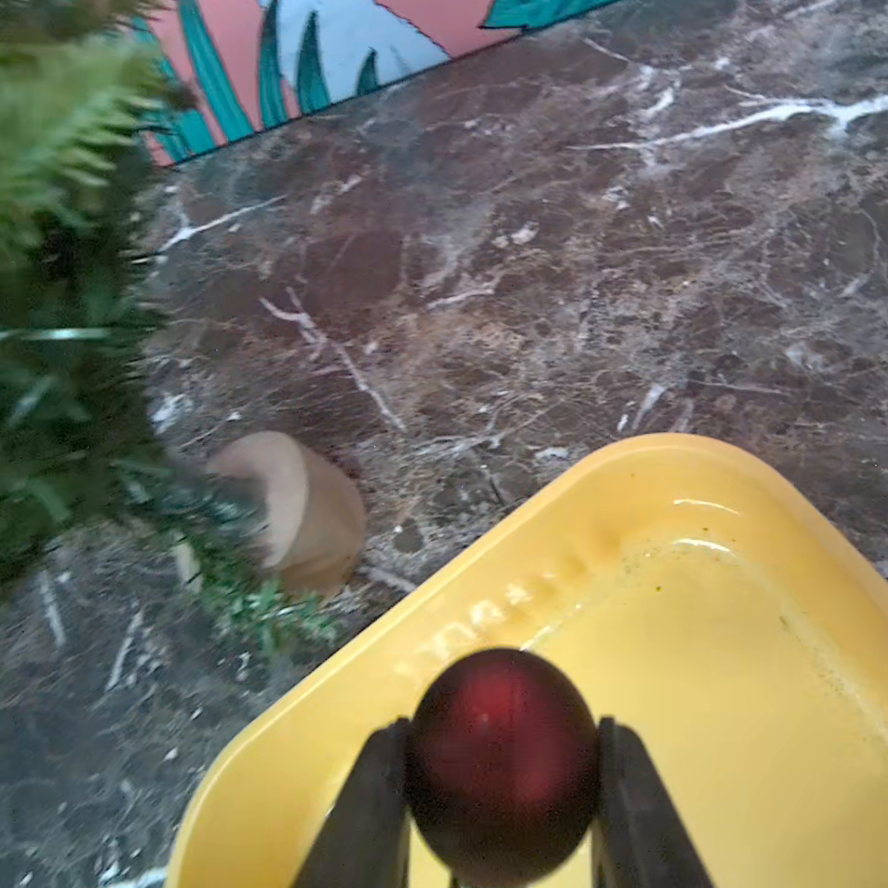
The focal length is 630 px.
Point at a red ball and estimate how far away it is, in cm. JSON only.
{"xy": [500, 762], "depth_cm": 7.8}
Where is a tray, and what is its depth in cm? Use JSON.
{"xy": [867, 786], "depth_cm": 19.8}
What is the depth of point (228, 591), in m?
0.261
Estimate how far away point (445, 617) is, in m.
0.227
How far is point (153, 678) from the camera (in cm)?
33.6
